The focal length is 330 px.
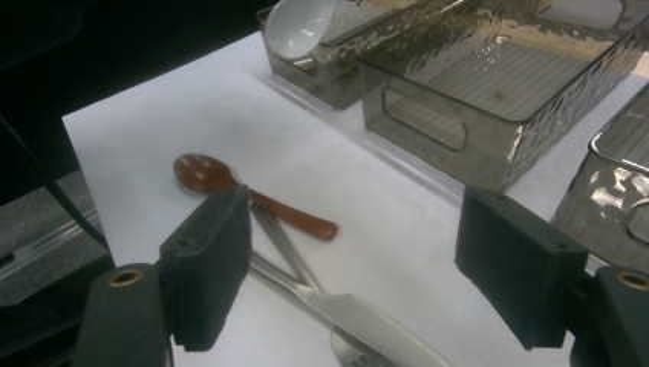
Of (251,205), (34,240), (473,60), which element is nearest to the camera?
(251,205)

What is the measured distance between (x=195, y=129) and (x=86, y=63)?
3.196ft

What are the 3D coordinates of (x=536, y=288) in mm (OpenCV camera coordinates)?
(47, 23, 72)

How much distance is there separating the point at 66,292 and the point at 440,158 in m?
0.444

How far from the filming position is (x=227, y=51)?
1.718ft

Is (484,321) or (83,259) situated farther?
(83,259)

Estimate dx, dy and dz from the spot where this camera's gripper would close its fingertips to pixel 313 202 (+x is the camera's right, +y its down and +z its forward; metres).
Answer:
(-0.018, 0.010, 0.176)

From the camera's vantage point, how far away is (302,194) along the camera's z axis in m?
0.297

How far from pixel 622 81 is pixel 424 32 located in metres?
0.206

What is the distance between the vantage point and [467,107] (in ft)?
0.741

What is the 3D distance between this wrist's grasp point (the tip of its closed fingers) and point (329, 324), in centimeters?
13.4

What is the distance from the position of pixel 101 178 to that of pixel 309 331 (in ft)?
0.943

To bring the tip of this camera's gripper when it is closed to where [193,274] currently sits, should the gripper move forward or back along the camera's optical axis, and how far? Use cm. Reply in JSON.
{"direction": "back", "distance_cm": 4.7}

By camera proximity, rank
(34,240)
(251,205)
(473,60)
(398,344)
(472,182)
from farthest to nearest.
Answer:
(34,240)
(473,60)
(251,205)
(472,182)
(398,344)

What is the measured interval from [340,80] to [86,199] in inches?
51.67

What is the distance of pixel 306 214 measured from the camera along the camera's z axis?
0.271 meters

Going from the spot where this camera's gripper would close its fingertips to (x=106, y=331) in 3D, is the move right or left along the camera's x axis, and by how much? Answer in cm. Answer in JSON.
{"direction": "left", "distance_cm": 4.3}

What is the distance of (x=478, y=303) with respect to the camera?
0.211 metres

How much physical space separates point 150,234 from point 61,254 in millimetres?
1163

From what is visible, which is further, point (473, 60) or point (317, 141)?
point (473, 60)

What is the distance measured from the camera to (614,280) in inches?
2.48

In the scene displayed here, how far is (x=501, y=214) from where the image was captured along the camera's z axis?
83 millimetres

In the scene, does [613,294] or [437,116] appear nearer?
[613,294]

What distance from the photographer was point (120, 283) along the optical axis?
2.48 inches

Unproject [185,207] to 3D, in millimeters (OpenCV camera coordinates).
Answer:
(-128, 22, 307)

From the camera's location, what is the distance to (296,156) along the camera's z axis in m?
0.333

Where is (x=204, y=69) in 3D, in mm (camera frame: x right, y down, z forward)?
(-178, -169, 492)
